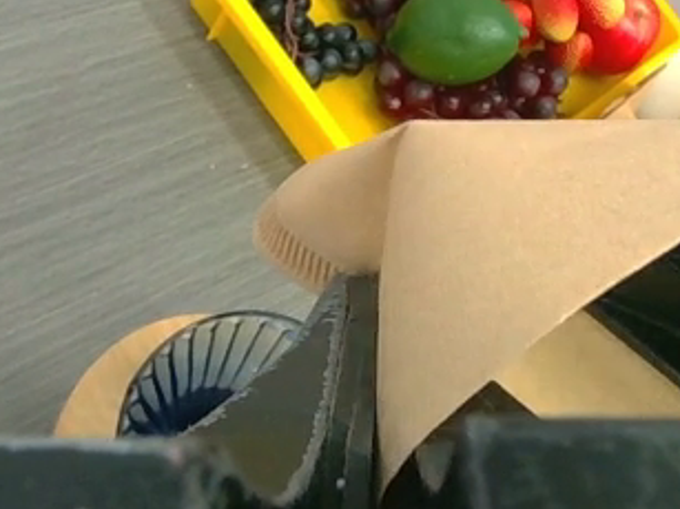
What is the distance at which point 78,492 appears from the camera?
3.5 centimetres

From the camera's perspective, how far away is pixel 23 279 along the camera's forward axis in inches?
19.12

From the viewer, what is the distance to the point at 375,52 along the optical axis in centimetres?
61.5

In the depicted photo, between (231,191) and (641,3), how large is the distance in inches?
14.72

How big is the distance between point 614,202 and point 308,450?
0.171ft

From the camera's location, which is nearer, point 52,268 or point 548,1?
point 52,268

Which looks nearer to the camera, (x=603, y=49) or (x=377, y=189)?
(x=377, y=189)

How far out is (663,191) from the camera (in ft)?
0.348

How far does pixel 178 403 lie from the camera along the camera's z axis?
1.142ft

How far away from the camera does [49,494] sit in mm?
35

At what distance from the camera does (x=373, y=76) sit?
625 millimetres

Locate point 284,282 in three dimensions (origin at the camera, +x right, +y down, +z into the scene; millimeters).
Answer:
(-34, 17, 551)

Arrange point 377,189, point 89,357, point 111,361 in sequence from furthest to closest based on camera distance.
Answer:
point 89,357 > point 111,361 > point 377,189

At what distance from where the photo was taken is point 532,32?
616 millimetres

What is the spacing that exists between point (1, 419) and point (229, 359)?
17.7cm

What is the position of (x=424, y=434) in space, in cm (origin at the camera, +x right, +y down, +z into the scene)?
(0.8, 1.7, 8.5)

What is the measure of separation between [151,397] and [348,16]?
1.276ft

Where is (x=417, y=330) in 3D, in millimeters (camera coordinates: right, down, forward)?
(10, 9, 106)

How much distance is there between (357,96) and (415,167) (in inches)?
19.67

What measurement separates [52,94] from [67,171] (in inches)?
2.00

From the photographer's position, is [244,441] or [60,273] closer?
[244,441]

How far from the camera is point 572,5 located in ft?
1.967

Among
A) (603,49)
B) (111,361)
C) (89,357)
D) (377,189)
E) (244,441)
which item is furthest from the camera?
(603,49)
